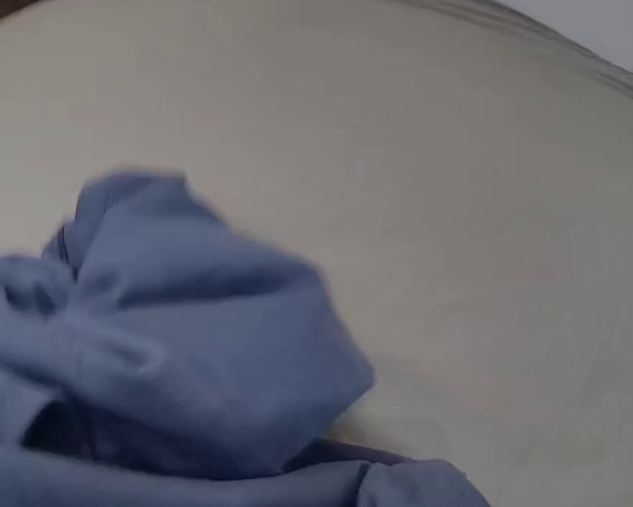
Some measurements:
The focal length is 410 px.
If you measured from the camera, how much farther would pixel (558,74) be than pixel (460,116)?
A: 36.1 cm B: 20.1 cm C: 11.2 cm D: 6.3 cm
B: 20.1 cm
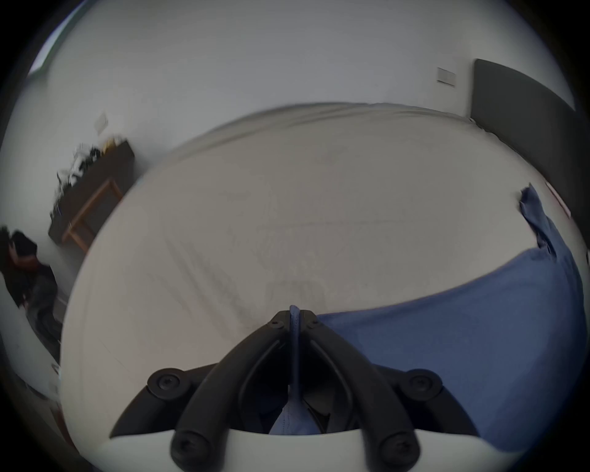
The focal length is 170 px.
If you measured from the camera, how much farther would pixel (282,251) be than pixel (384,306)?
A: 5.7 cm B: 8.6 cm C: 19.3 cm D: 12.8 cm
A: 5.7 cm
